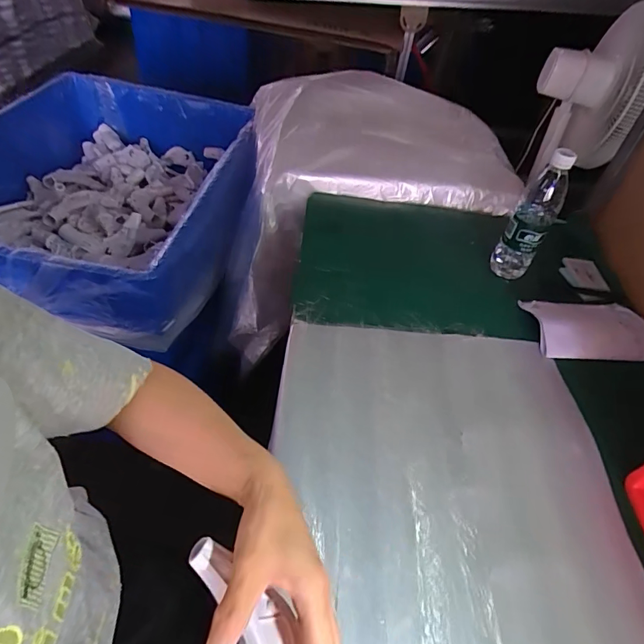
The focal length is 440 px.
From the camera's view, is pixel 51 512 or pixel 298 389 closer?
pixel 51 512

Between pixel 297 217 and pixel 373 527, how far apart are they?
2.225ft

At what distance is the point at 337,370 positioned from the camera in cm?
61.5

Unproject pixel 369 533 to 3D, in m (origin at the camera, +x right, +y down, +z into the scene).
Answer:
(0.051, 0.229, 0.474)

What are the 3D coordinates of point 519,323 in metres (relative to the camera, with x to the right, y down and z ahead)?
(0.323, 0.002, 0.716)

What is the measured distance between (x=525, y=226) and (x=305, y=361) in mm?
432

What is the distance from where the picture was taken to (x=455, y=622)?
42.9 cm

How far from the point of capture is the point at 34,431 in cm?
27.2

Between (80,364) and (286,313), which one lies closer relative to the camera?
(80,364)

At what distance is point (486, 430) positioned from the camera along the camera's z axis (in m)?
0.565

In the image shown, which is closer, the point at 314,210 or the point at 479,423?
the point at 479,423

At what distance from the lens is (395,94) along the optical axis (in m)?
1.121

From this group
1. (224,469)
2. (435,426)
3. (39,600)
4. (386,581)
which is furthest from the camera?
(435,426)

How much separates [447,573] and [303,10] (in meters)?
1.902

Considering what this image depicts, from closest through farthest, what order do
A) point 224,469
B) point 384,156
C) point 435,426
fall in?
1. point 224,469
2. point 435,426
3. point 384,156

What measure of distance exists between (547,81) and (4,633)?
128.9 centimetres

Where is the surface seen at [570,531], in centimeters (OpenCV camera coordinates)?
(28.2, 23.7, 49.5)

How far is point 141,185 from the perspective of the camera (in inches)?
45.06

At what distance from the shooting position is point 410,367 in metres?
0.617

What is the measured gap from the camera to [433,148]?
1063mm

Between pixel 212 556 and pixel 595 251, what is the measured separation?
0.850 meters

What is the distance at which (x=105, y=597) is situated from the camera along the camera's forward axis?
0.368m

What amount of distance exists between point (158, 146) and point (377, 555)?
120.5cm
